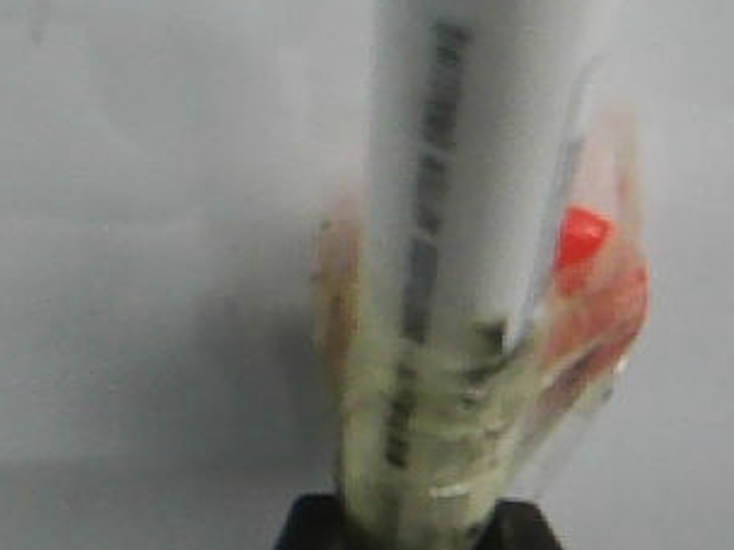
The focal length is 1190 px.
<question>Give an estimate of the distance between pixel (587, 515) and the pen at pixel (505, 126). Tell me briefly.</question>
<answer>Approximately 7.9 centimetres.</answer>
<question>Give an estimate of the distance between pixel (638, 249) and pixel (358, 396). Tell me briefly.</question>
<answer>Approximately 3.9 centimetres.</answer>
<question>Give an estimate of the distance between pixel (47, 367) and pixel (653, 126). Tell me briefly.</question>
<answer>Approximately 7.4 centimetres.</answer>
<question>Give an estimate of the distance between pixel (232, 500) and pixel (78, 510). Tell me briefly.</question>
<answer>Approximately 1.9 centimetres.</answer>
<question>Is the distance from the camera to the pen at pixel (505, 126) smaller than the distance from the camera to pixel (653, 126)? (yes/no)</question>
<answer>Yes.</answer>
<question>please estimate depth for pixel (232, 500)
Tell me briefly.</question>
<answer>Approximately 15.4 centimetres.</answer>
